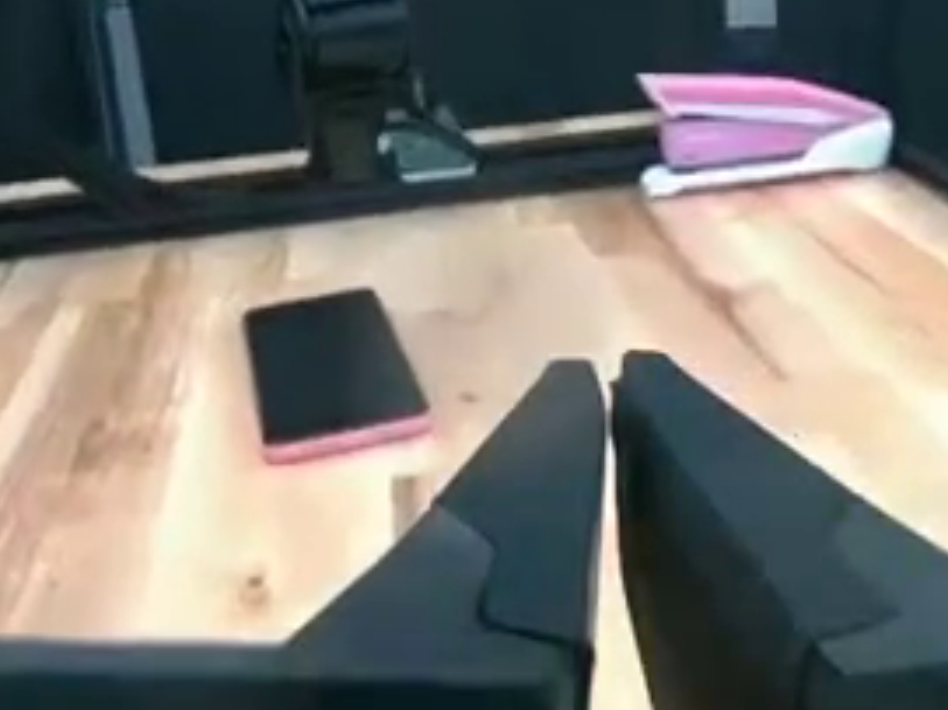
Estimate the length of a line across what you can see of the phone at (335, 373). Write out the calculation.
True size: about 7.1 cm
Opposite edges: (255, 388), (407, 361)
Size in pixels = sqrt((407 - 255)^2 + (388 - 361)^2) = 154 px
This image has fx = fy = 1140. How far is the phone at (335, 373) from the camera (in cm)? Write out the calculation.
Depth = focal length * true size / size in pixels = 1140 * 7.1 / 154 = 52.6 cm
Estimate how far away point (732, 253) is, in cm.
65.0
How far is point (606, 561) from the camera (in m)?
0.362
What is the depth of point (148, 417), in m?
0.518
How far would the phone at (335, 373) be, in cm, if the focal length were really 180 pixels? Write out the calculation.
Depth = focal length * true size / size in pixels = 180 * 7.1 / 154 = 8.3 cm
